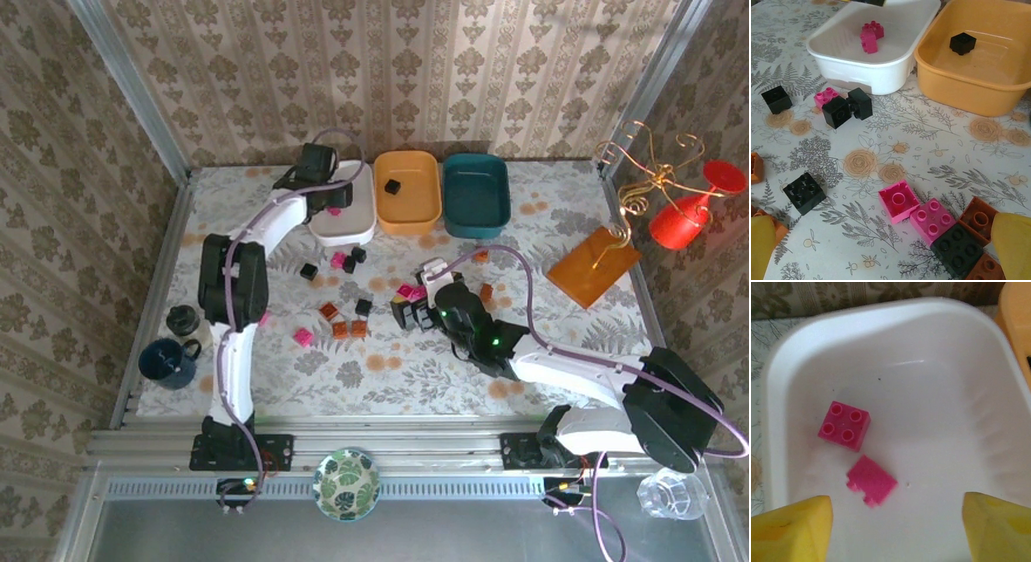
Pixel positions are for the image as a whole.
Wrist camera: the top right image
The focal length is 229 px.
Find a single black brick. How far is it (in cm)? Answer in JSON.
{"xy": [963, 42], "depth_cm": 38.9}
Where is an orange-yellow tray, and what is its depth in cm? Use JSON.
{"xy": [972, 87], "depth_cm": 28.0}
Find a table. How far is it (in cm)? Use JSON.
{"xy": [867, 157], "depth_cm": 28.5}
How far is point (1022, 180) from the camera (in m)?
0.257
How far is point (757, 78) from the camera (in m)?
0.393
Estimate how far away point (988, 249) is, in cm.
21.5
